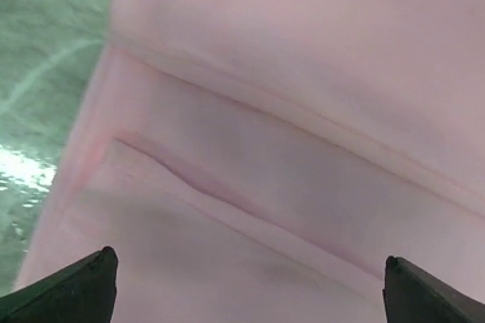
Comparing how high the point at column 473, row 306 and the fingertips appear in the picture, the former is lower.
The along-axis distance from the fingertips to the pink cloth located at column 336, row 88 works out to 8.3 cm.
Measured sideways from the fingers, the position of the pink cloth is 3.2 cm to the right.
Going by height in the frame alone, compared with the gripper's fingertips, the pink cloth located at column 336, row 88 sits higher.
